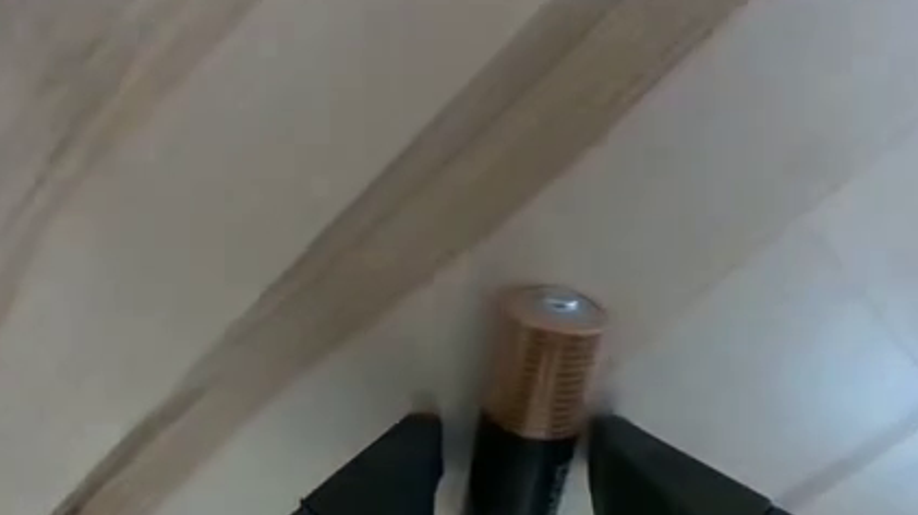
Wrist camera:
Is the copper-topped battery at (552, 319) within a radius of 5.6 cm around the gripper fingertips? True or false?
true

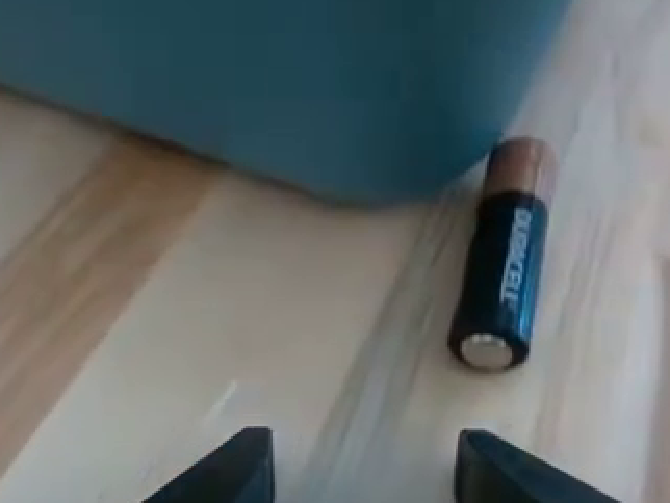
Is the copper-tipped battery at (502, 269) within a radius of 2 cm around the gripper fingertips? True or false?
false

